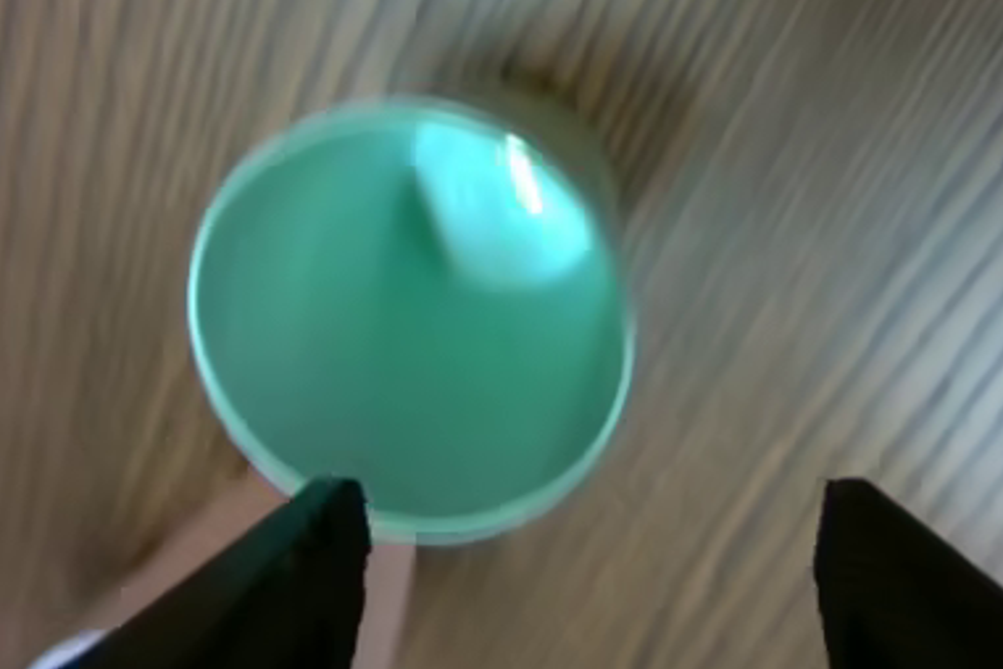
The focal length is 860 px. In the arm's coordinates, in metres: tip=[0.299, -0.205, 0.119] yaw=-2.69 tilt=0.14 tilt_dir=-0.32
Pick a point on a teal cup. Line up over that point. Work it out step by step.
Teal cup: at (411, 309)
Spot straight below the gripper: (629, 191)
Gap right in the image ≈ -0.049 m
Gap up in the image ≈ -0.023 m
Image right, in the arm's axes = (cos(yaw), sin(yaw)) = (cos(-2.69), sin(-2.69)) = (-0.900, -0.436)
Image up, in the arm's axes = (-sin(yaw), cos(yaw)) = (0.436, -0.900)
Move = gap right · image right + gap up · image up = -0.049 · (-0.900, -0.436) + (-0.023) · (0.436, -0.900) = (0.034, 0.042) m
Goal = tip + move = (0.299, -0.205) + (0.034, 0.042) = (0.333, -0.163) m
Length of the move = √(0.034² + 0.042²) = 0.054 m
Lined up before the move (within 0.02 m)? 0.054 ≥ 0.02, so no
